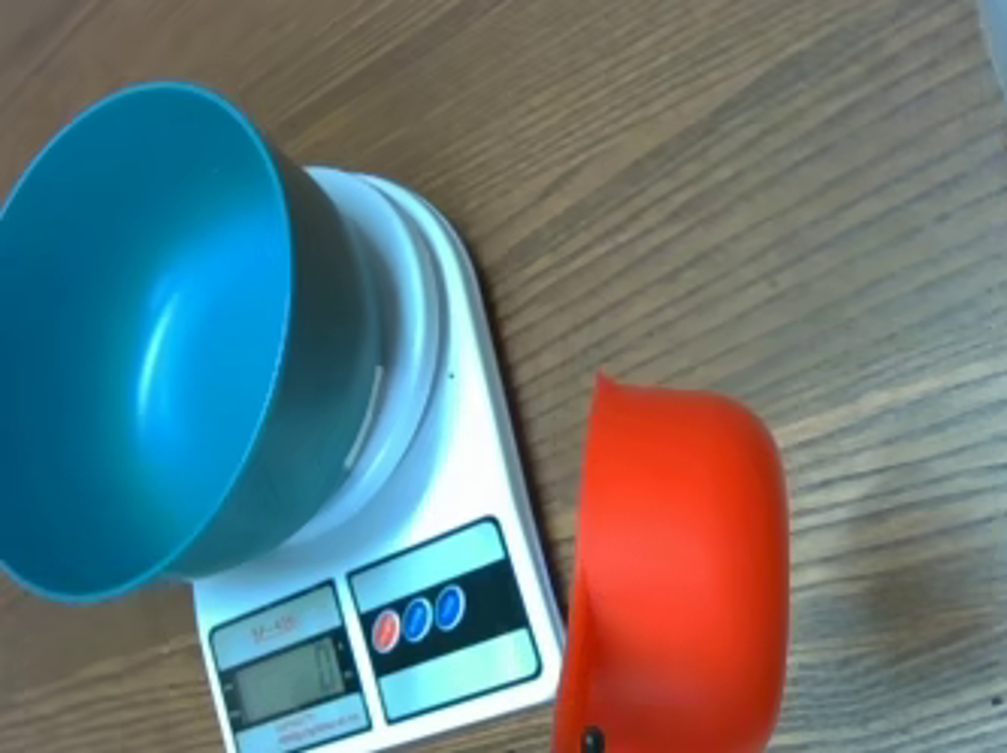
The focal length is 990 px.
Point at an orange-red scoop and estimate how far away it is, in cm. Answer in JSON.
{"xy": [675, 639], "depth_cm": 12.9}
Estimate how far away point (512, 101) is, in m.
0.377
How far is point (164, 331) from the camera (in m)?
0.383
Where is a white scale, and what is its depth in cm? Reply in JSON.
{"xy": [379, 630], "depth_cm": 34.5}
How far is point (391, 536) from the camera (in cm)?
34.4
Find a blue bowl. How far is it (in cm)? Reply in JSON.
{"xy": [164, 352], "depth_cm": 38.4}
